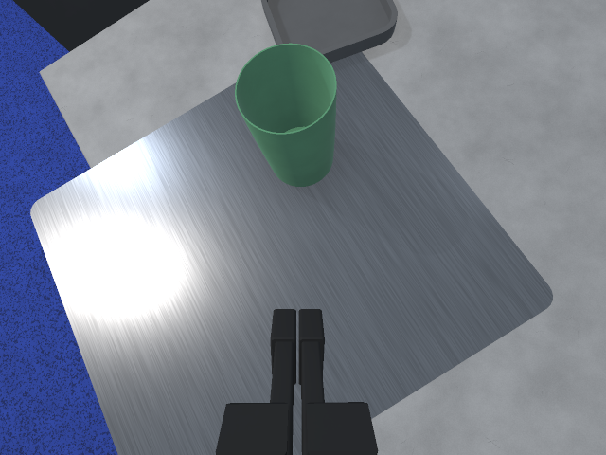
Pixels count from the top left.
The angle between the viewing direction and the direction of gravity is 14°.
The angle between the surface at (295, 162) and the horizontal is 89°.
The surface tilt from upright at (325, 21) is 90°.
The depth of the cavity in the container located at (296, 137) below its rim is 101 mm.
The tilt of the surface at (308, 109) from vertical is 2°.
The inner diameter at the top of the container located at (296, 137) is 66 mm.
